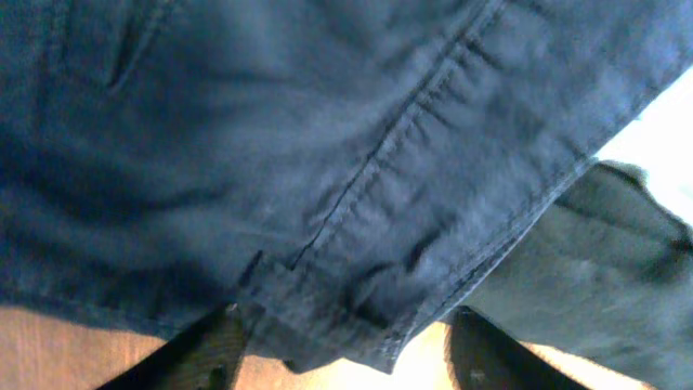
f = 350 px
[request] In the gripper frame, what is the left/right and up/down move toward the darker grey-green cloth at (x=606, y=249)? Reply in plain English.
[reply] Move the gripper 79 mm right and 12 mm up.
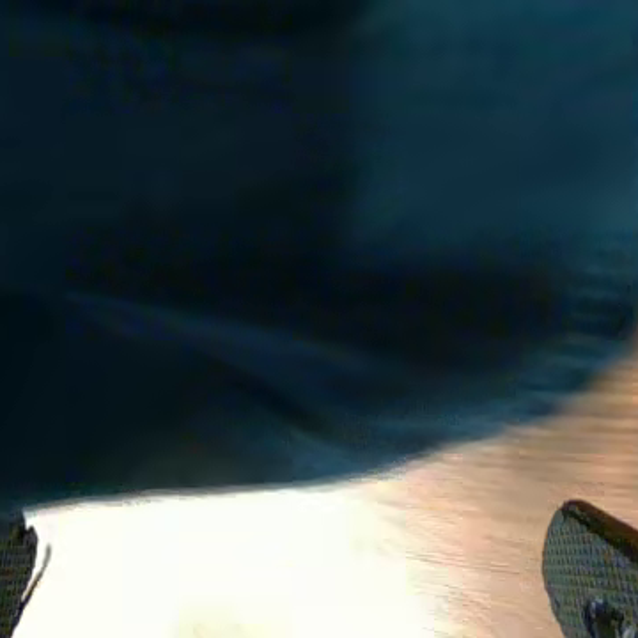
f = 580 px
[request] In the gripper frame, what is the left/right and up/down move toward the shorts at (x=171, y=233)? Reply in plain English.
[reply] Move the gripper 23 mm left and 39 mm up.
